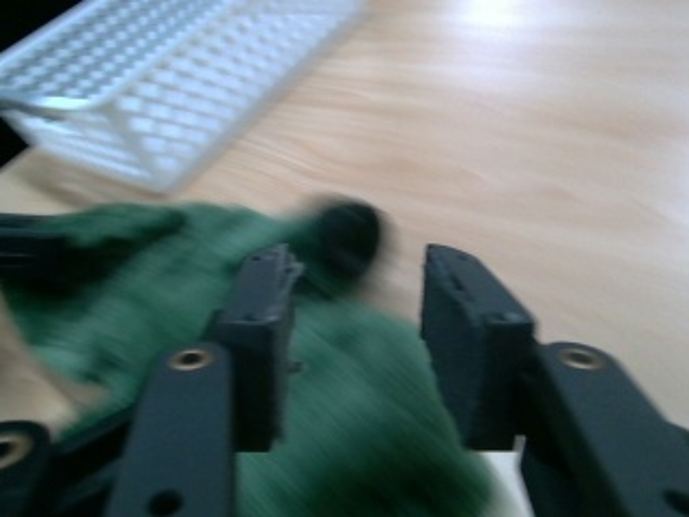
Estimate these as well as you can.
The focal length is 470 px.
The distance between the lens and the spot at (x=242, y=294) is 8.5 cm.
The estimated depth of the spot at (x=640, y=184) from the camera is 23.1 cm.
Given the spot at (x=547, y=108) and the spot at (x=369, y=274), the farther one from the lens is the spot at (x=547, y=108).
